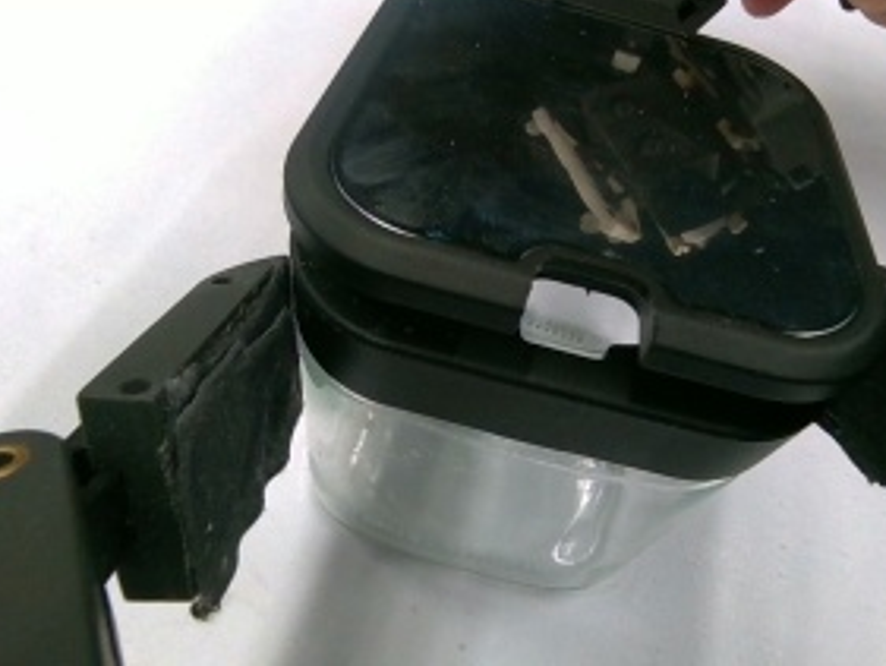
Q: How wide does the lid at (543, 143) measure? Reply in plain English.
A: Approximately 6.7 cm.
